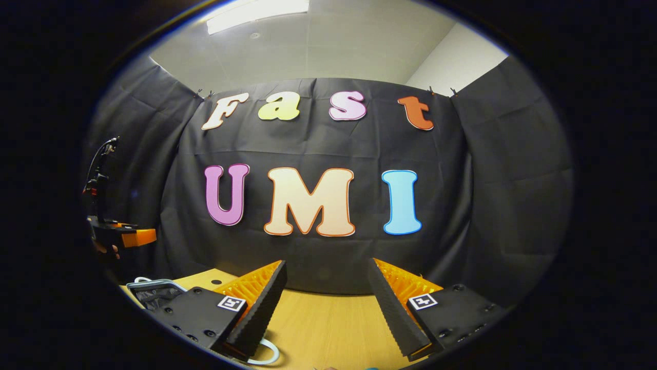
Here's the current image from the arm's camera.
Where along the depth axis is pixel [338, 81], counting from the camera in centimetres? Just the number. 82.1
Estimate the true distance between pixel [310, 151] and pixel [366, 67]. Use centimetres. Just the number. 206.2
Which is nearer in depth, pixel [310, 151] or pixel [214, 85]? pixel [310, 151]
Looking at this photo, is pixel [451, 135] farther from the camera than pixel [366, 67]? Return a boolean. False
